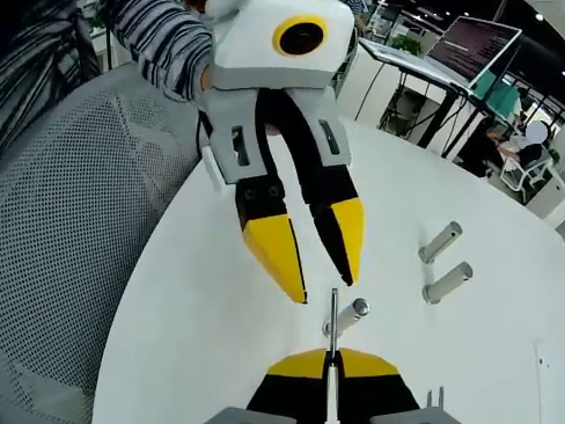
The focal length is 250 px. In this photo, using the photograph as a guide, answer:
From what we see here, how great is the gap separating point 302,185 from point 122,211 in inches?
8.02

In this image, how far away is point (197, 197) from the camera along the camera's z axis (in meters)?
0.276

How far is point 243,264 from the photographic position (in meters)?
0.229

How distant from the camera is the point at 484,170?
1667mm

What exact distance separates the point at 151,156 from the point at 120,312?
17.5cm

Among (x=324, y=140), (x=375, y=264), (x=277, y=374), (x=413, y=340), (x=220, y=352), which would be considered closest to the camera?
(x=277, y=374)

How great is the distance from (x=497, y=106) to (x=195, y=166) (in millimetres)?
1812

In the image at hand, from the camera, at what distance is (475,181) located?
0.467 m

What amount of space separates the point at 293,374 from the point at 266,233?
0.212 feet

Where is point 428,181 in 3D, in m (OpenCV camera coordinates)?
(0.268, -0.065, 0.397)

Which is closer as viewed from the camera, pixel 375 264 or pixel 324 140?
pixel 324 140

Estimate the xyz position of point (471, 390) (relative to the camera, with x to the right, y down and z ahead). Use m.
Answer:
(0.203, 0.194, 0.153)

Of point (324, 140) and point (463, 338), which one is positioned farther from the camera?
point (463, 338)

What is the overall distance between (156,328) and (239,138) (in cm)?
16.5

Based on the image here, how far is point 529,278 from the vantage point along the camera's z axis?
0.286m

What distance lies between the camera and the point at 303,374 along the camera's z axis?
7.7cm

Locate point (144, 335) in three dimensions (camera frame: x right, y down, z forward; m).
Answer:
(-0.123, 0.098, 0.166)

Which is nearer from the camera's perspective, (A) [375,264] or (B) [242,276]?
(B) [242,276]

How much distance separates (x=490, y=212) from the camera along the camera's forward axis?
0.392m

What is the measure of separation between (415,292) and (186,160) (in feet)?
1.092

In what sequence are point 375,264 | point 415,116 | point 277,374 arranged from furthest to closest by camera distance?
point 415,116, point 375,264, point 277,374

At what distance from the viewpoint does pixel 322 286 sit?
226mm

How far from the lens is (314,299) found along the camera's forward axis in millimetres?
215
